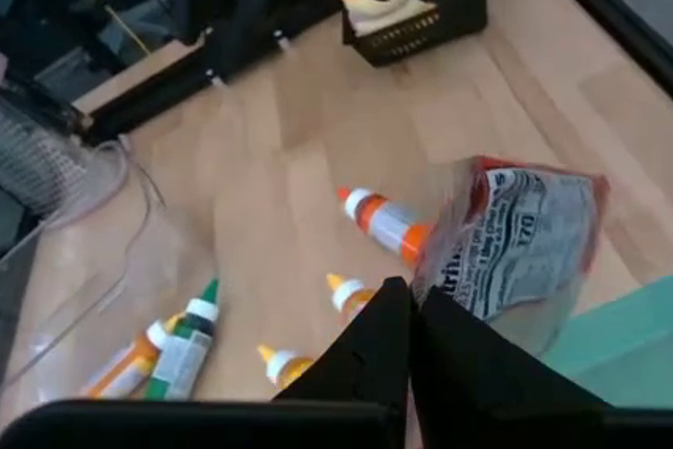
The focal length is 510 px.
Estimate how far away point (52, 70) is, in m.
3.332
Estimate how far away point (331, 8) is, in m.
0.661
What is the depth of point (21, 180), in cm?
62.7
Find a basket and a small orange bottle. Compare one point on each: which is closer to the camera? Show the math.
Basket: at (457, 18), depth ≈ 51.1 cm
Small orange bottle: at (385, 221), depth ≈ 40.6 cm
Compare the depths: 40.6 < 51.1
Closer to the camera: small orange bottle
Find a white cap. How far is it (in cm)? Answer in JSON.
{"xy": [353, 285], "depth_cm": 39.4}
